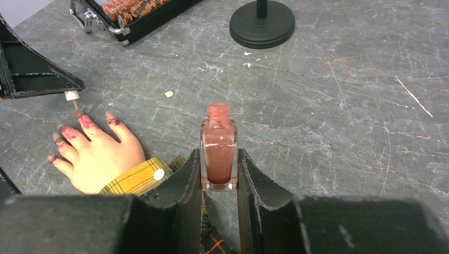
The maximum extent of the polish bottle is roughly 4.8 centimeters.
Side to side, the width of the polish bottle is about 1.9 centimeters.
